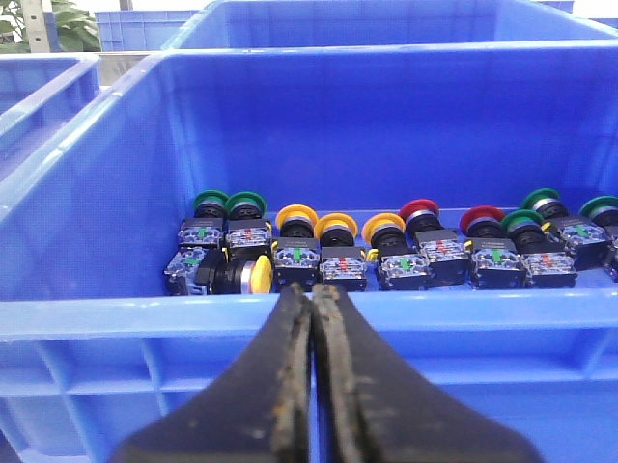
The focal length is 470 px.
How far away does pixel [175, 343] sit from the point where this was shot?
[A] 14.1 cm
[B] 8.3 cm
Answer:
[A] 14.1 cm
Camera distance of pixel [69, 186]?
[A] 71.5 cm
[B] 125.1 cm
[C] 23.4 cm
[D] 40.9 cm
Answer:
[C] 23.4 cm
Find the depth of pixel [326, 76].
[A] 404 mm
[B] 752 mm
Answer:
[A] 404 mm
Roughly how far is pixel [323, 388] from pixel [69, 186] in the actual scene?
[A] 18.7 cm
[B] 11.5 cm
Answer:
[A] 18.7 cm
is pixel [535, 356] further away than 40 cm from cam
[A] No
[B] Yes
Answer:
[A] No
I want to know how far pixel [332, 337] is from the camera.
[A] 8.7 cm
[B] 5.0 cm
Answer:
[A] 8.7 cm
